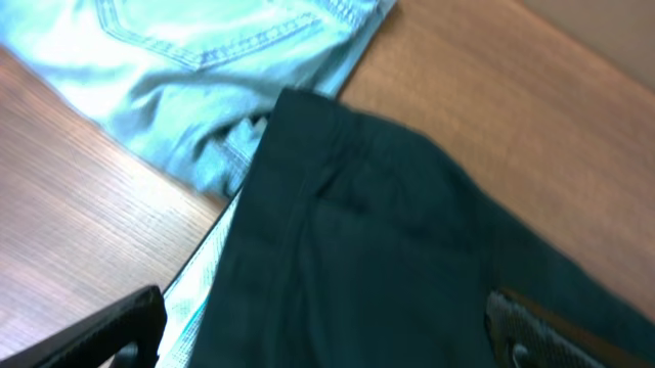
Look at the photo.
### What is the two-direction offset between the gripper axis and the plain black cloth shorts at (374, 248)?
Right by 1.3 inches, then down by 2.9 inches.

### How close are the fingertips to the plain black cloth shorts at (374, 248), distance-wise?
Approximately 5.8 inches.

